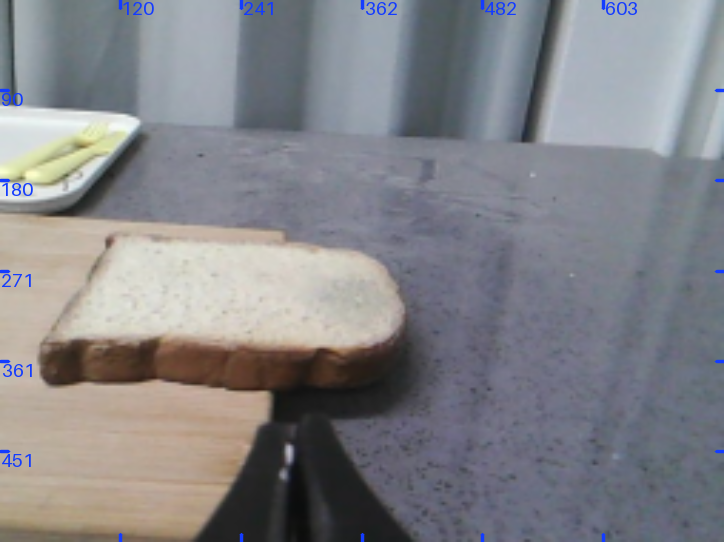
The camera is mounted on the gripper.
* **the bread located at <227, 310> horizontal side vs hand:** left
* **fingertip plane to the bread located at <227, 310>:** 0.163 meters
